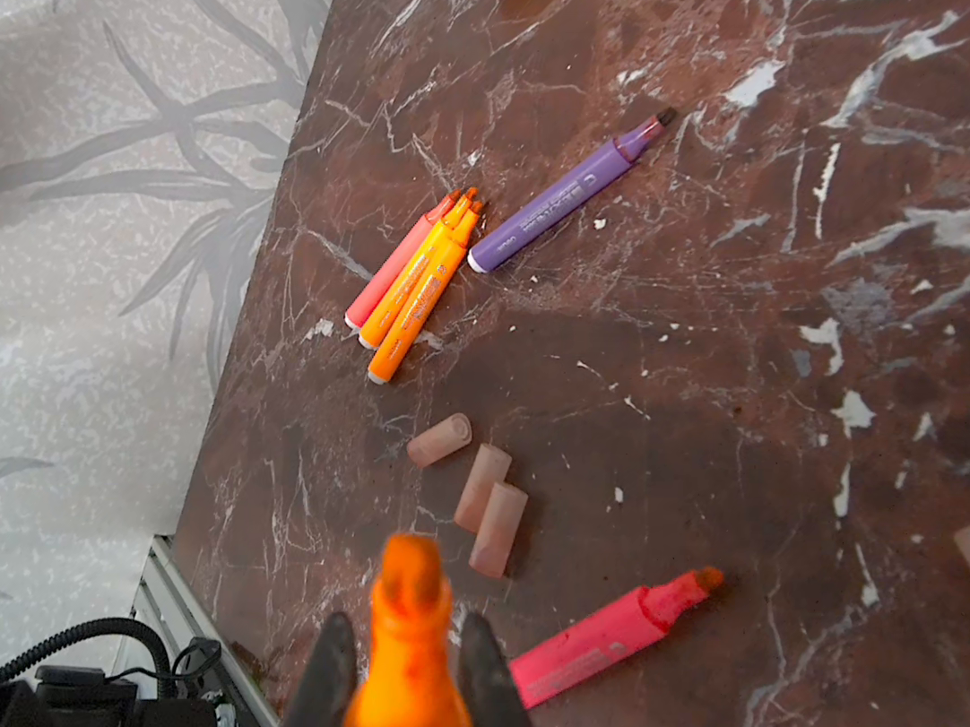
<question>Placing cropped thumbnails of the single pink pen at pixel [612, 638] and the orange pen at pixel [405, 691] side by side in their original left-to-right order, which would be at the left end, the single pink pen at pixel [612, 638] or the orange pen at pixel [405, 691]?</question>
<answer>The orange pen</answer>
<question>If the single pink pen at pixel [612, 638] were mistakenly moved to exactly where the orange pen at pixel [405, 691] is, would it shift to the right or left?</question>
<answer>Left</answer>
